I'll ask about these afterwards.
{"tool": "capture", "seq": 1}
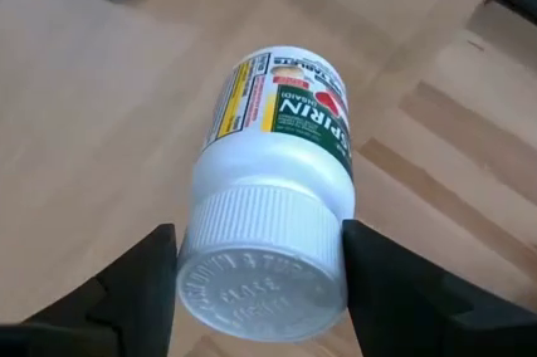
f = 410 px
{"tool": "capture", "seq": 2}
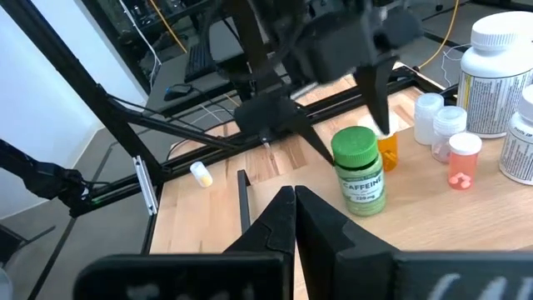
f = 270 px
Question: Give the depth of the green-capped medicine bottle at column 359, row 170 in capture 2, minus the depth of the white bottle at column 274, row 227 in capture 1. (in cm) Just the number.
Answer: 17.1

